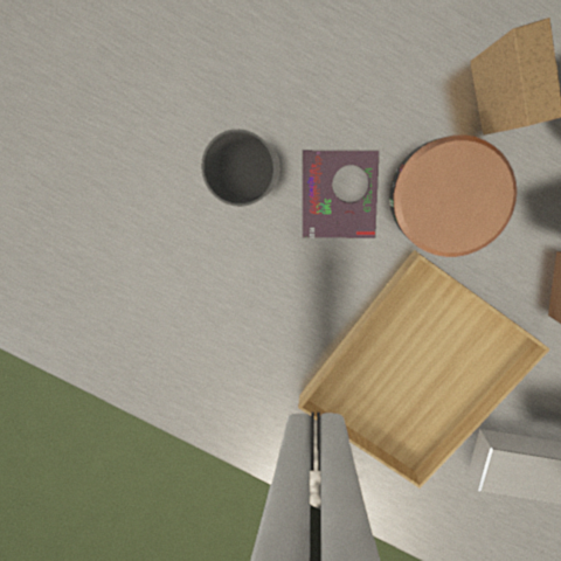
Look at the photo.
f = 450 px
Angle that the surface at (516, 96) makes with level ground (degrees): 90
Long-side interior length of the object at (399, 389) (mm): 156
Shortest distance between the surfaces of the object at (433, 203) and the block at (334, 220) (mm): 11
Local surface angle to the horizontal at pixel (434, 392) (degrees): 0
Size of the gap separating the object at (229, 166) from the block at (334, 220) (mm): 17
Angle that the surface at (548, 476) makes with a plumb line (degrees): 90
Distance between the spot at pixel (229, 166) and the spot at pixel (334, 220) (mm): 92
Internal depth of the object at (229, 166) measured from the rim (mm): 41
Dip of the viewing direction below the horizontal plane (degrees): 75
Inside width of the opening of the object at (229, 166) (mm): 48
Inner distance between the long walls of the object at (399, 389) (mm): 124
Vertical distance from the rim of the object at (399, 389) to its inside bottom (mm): 19
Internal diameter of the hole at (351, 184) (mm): 28
